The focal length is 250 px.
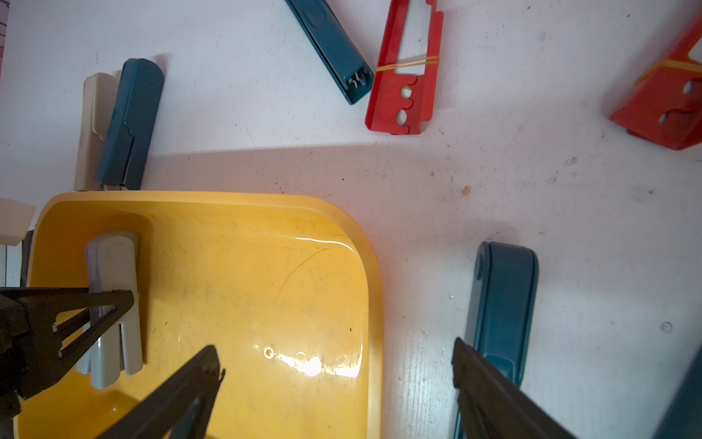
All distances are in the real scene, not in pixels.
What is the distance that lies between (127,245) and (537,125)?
1.270 ft

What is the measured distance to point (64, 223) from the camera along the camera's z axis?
0.257 m

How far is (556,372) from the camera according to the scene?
15.6 centimetres

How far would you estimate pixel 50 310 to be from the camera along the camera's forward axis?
200 millimetres

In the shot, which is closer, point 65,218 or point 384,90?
point 384,90

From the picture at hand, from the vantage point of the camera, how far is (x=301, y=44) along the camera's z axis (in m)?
0.236

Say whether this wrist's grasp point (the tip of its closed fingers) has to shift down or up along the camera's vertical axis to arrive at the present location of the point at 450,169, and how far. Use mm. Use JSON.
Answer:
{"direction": "up", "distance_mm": 85}

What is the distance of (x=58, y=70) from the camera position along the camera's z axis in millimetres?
381

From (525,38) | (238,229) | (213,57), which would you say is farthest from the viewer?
(213,57)

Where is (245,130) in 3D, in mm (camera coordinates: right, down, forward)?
(-99, -85, 251)

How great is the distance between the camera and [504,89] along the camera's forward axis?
17.6cm

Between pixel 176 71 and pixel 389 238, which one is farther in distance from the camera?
pixel 176 71

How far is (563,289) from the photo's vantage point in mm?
157

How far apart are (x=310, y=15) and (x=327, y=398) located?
0.294 m

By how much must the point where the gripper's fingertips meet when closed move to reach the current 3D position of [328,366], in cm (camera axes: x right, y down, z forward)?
(-1.2, 6.4, 11.0)

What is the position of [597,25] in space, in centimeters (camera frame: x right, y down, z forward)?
(16.8, -11.9, 16.1)

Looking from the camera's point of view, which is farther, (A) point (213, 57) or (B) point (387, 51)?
(A) point (213, 57)

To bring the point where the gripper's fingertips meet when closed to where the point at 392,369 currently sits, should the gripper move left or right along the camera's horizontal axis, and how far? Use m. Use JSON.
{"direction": "right", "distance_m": 0.038}

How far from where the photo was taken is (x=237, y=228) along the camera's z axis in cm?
24.3

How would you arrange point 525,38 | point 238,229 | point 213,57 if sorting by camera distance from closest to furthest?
1. point 525,38
2. point 238,229
3. point 213,57

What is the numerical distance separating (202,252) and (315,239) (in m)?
0.132

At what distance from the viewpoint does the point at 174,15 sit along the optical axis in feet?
0.986

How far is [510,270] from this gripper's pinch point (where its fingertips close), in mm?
110

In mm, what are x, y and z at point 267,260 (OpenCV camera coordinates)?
(-70, 36, 231)

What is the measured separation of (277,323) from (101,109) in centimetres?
32.2

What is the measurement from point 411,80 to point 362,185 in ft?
0.280

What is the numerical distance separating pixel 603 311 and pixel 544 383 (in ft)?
0.182
